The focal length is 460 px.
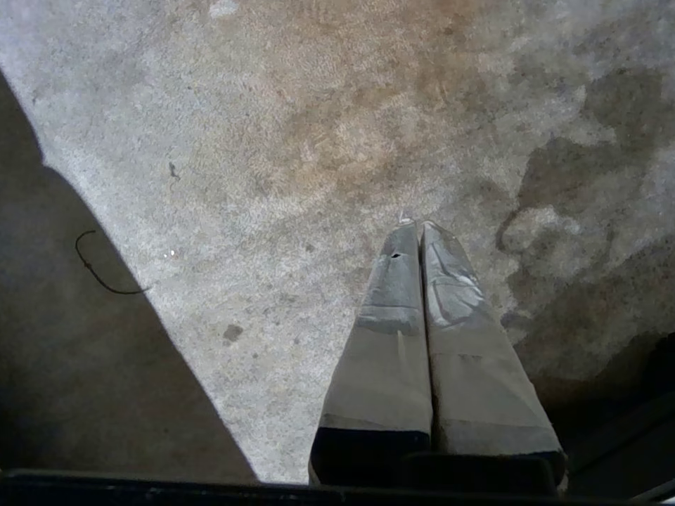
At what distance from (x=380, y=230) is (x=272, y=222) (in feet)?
0.385

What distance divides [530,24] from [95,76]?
443 mm

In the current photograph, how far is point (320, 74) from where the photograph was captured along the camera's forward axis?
462 millimetres

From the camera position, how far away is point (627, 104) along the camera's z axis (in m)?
0.432

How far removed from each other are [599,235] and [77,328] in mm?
604

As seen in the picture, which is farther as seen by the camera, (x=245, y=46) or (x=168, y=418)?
(x=168, y=418)

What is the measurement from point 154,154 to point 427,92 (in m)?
0.296

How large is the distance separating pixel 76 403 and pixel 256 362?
237mm

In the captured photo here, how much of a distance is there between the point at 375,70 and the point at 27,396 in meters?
0.571

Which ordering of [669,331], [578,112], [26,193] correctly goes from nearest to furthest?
[578,112], [669,331], [26,193]

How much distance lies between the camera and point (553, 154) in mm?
451

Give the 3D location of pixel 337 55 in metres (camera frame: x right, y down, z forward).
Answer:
(0.001, -0.198, 0.456)

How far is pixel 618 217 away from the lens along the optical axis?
45.7 centimetres

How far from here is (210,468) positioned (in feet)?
1.911

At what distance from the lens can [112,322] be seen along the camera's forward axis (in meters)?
0.552

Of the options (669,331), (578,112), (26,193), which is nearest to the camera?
(578,112)

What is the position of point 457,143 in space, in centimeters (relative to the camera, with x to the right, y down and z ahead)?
(12.4, -11.3, 46.1)

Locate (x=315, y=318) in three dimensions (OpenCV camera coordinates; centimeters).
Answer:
(-2.4, 7.5, 52.1)

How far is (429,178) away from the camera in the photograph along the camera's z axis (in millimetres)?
472

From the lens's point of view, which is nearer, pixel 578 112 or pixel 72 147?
pixel 578 112

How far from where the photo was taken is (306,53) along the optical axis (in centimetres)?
46.0

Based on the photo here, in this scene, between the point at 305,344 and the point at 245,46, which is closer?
the point at 245,46

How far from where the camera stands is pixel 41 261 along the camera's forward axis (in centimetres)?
54.5
